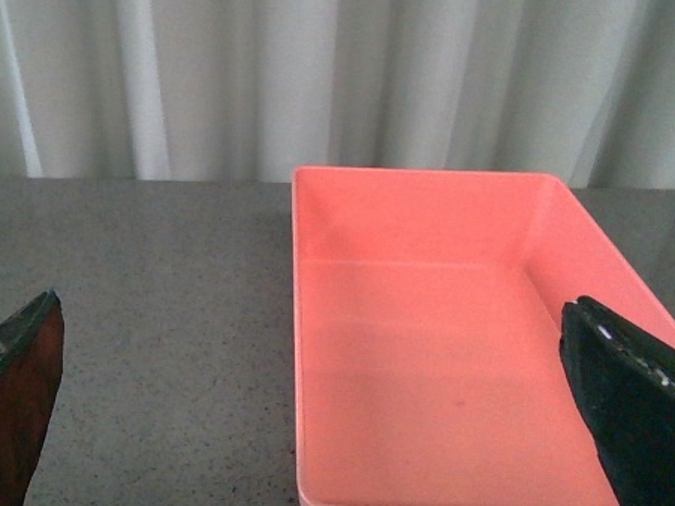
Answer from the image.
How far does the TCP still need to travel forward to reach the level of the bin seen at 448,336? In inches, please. roughly 11.3 inches
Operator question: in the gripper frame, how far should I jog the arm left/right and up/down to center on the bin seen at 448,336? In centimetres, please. 15.3 centimetres to the right, 29.1 centimetres down
